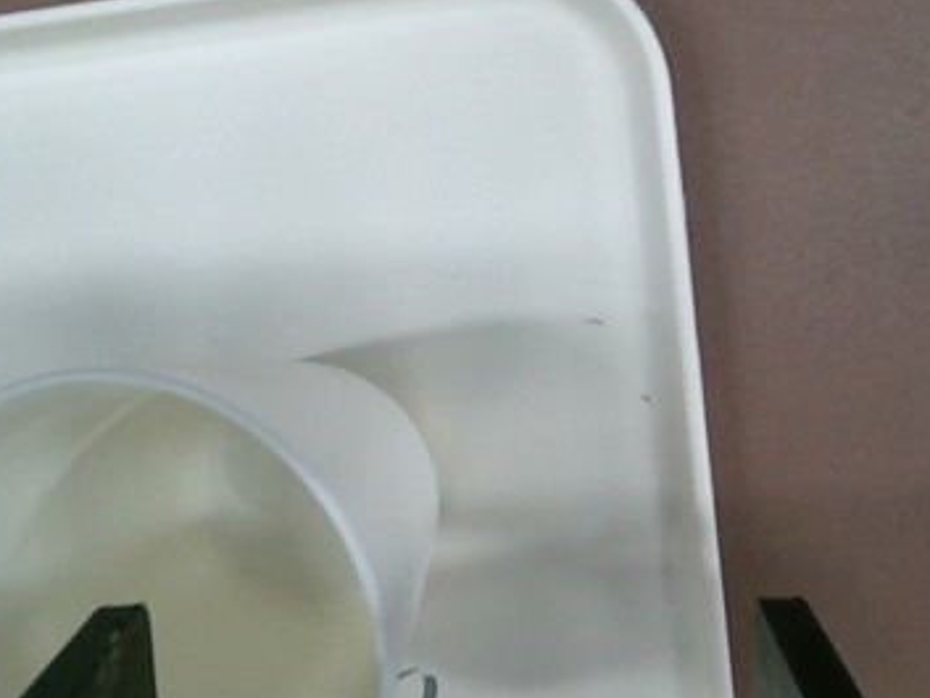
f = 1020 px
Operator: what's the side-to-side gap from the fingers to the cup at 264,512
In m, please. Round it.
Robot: Close to 0.04 m to the left.
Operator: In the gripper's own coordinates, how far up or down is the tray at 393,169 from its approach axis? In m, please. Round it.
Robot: Move the gripper 0.07 m up.
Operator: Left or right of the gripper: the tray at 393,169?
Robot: Looks like left.
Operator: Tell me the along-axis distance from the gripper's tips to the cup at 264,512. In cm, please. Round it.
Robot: Roughly 5 cm ahead of the tips.
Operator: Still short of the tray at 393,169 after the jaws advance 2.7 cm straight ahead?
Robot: yes
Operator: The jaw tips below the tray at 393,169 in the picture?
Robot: Yes.
